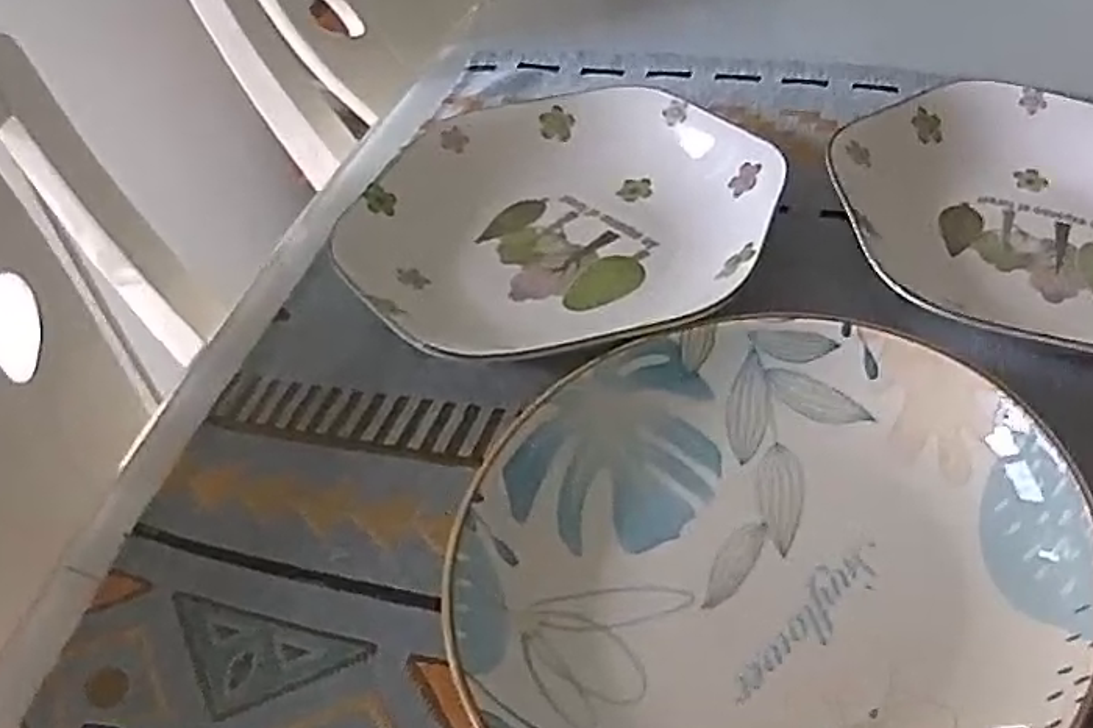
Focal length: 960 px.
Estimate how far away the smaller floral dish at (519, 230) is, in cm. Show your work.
Physical size ≈ 18.9 cm
Edges: (334, 262), (782, 185)
Size in pixels = √((782 - 334)² + (262 - 185)²) = 455 px
Distance = focal length · physical size / size in pixels = 960 · 18.9 / 455 = 39.9 cm
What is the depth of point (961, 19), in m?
0.522
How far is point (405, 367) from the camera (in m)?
0.389
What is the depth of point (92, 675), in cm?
31.4
